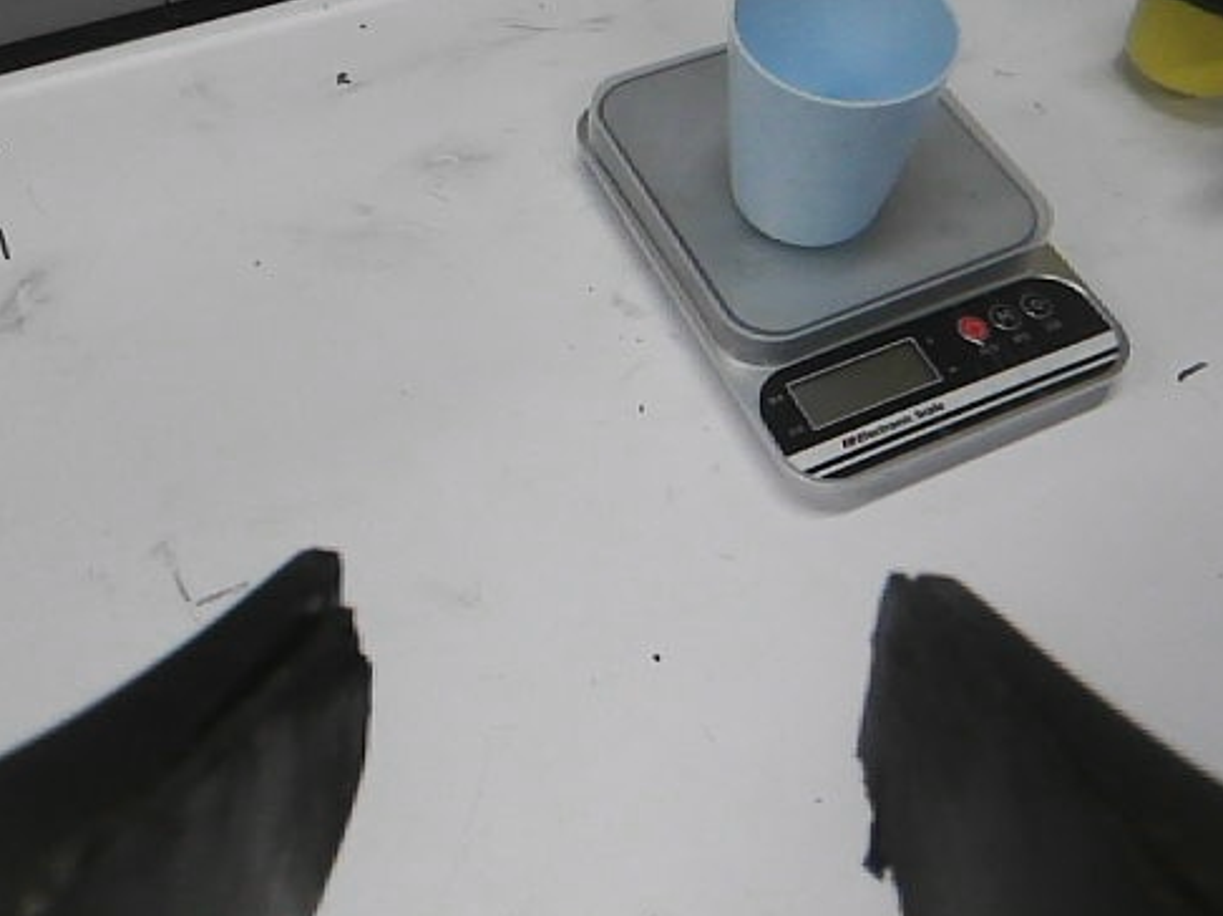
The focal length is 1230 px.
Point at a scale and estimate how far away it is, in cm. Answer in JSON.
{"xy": [899, 351], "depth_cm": 44.8}
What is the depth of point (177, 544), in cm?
41.3
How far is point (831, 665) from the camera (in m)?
0.400
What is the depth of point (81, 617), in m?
0.396
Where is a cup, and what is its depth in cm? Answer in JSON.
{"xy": [844, 41], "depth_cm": 44.4}
